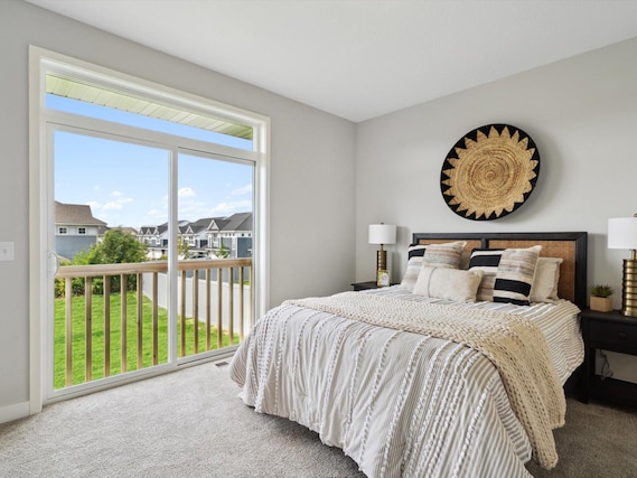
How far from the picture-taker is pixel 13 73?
92.1 inches

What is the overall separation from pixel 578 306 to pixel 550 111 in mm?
1656

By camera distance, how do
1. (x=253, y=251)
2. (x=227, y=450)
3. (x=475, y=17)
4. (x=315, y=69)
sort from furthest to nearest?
(x=253, y=251) → (x=315, y=69) → (x=475, y=17) → (x=227, y=450)

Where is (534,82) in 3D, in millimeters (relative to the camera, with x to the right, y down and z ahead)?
(1922, -1392, 3057)

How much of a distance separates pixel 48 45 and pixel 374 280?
3.67 meters

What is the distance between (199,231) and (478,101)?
2989mm

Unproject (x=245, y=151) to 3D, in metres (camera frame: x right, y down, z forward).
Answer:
(-0.73, -0.88, 3.60)

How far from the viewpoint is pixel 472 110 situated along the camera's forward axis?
11.3 feet

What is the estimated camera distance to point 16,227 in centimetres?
236

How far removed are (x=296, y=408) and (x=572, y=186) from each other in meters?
2.77

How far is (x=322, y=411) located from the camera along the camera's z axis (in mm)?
1861

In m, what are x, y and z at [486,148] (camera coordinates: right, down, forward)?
(1.61, -0.87, 3.31)

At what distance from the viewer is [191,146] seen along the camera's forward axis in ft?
10.6

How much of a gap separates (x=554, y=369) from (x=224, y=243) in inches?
114

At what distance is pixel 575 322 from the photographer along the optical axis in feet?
8.07

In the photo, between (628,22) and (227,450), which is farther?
(628,22)

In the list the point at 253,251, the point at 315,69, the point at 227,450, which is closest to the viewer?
the point at 227,450

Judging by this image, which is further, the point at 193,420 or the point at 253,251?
the point at 253,251

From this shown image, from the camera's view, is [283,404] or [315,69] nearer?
[283,404]

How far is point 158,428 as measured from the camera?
2190 millimetres

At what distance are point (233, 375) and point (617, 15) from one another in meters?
3.58

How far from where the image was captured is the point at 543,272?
2703mm

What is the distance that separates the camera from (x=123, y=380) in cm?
288
